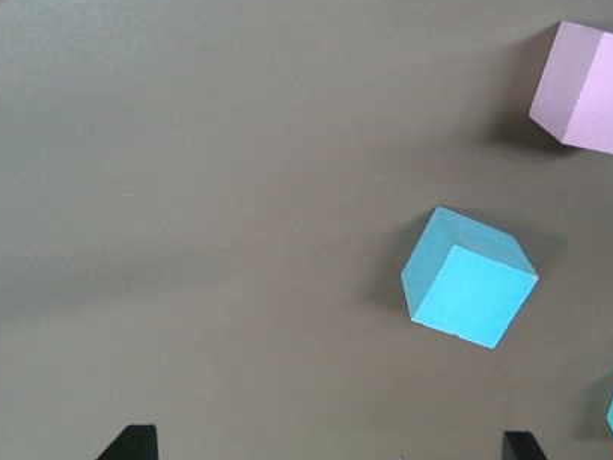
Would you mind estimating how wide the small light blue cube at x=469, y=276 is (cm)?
The small light blue cube at x=469, y=276: about 8.1 centimetres.

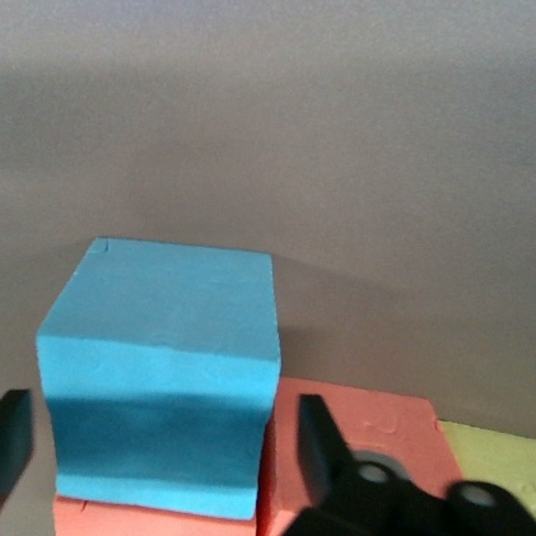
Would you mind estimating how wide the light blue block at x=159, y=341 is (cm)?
The light blue block at x=159, y=341: about 5.9 centimetres.

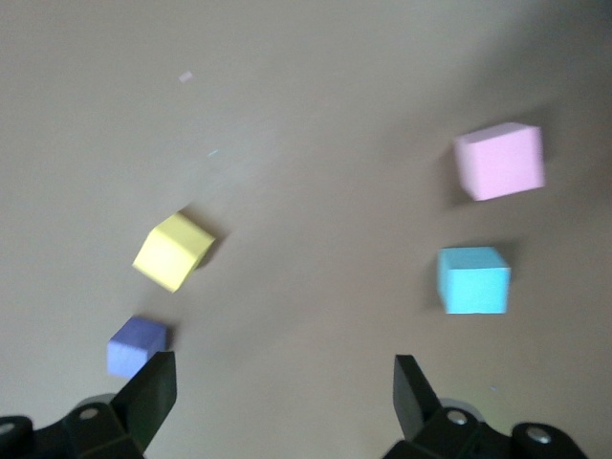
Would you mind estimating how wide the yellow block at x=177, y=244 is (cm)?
The yellow block at x=177, y=244: about 6.8 centimetres.

